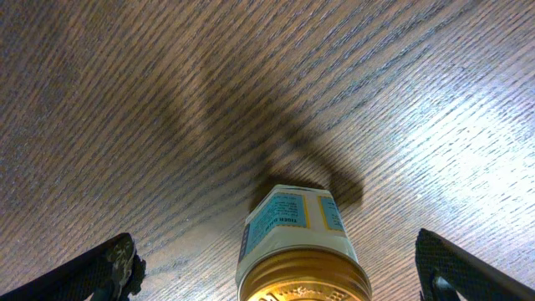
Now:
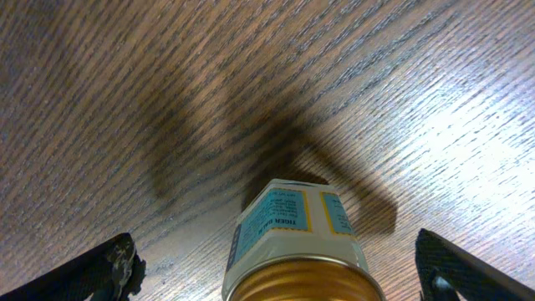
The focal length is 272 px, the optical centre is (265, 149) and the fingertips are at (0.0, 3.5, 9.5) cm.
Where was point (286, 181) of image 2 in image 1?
[288, 187]
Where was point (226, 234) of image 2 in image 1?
[235, 233]
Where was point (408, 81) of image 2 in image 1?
[391, 101]
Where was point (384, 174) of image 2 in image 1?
[372, 180]
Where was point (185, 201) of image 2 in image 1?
[201, 204]
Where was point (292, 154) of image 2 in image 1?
[292, 163]
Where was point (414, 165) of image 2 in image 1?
[398, 172]
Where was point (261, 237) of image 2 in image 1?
[268, 233]
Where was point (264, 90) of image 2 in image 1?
[269, 110]
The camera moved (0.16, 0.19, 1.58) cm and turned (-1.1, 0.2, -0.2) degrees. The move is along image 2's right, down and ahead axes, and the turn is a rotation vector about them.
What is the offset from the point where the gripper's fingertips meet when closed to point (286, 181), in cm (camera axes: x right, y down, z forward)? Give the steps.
Match in image 1: (288, 187)
Lens distortion: small
Without the rotation = (288, 187) rotated by (1.1, -0.2, 0.2) degrees = (287, 182)
Disparity in x = 287 − 286 = 1 px, too small to triangulate
Depth by eye ≈ 9.6 cm
Right of the camera = (x − centre x) × depth / focal length = (286 − 265) × 9.6 / 272 = 0.7 cm
Down from the camera = (y − centre y) × depth / focal length = (181 − 149) × 9.6 / 272 = 1.1 cm
Offset = (right, down, depth) − fingertips = (0.7, 1.1, 9.6) − (0.0, 3.5, 9.5) = (0.7, -2.4, 0.1) cm
If I closed now, would that point be between the fingertips? no
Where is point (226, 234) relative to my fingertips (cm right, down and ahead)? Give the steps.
Match in image 1: (235, 233)
Lens distortion: small
Without the rotation = (235, 233) rotated by (1.1, -0.2, 0.2) degrees = (234, 227)
Disparity in x = 234 − 226 = 8 px, too small to triangulate
Depth by eye ≈ 11.0 cm
Right of the camera = (x − centre x) × depth / focal length = (226 − 265) × 11.0 / 272 = -1.6 cm
Down from the camera = (y − centre y) × depth / focal length = (234 − 149) × 11.0 / 272 = 3.4 cm
Offset = (right, down, depth) − fingertips = (-1.6, 3.4, 11.0) − (0.0, 3.5, 9.5) = (-1.6, -0.1, 1.5) cm
If I closed now, would that point be between the fingertips? maybe
